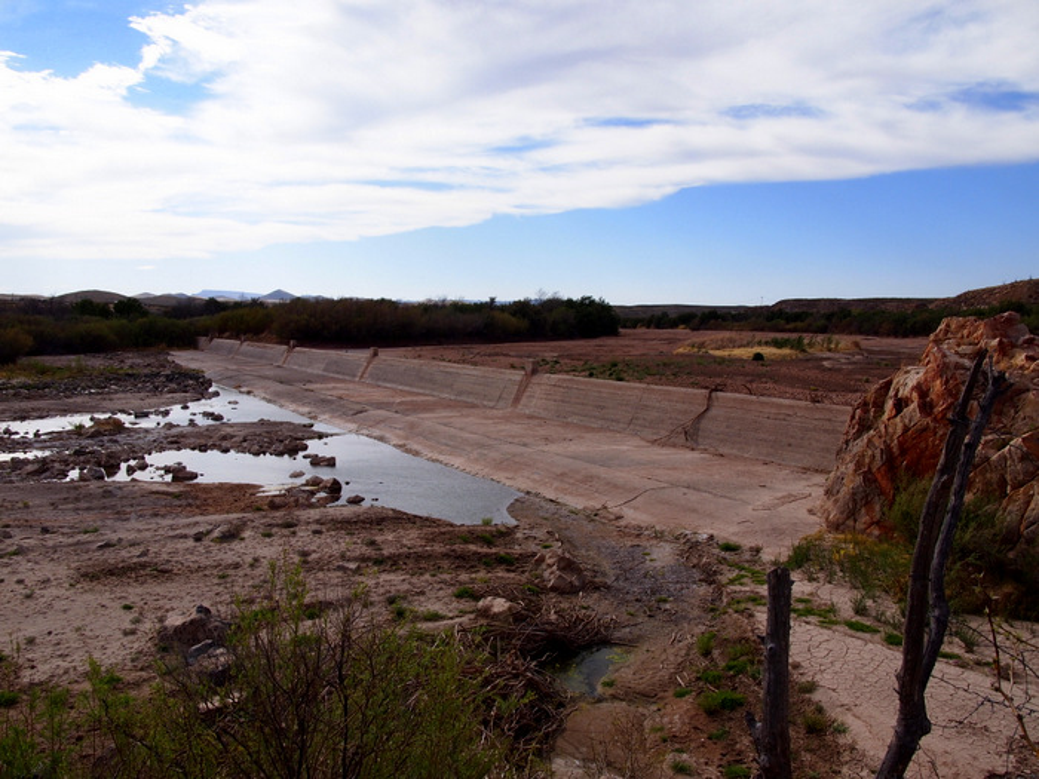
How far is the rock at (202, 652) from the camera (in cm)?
659.4
